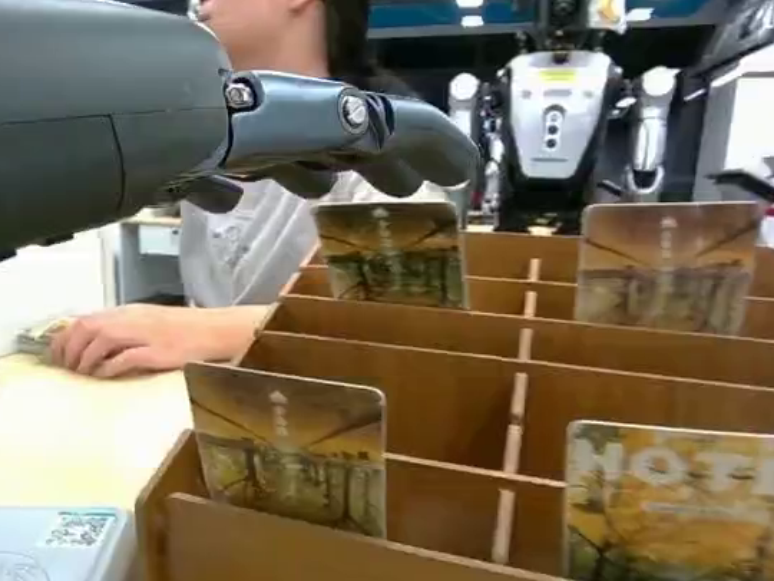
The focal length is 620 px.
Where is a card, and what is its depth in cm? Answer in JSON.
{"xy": [291, 431], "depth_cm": 16.4}
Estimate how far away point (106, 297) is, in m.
0.648
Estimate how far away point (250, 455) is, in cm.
17.4
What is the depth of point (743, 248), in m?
0.211
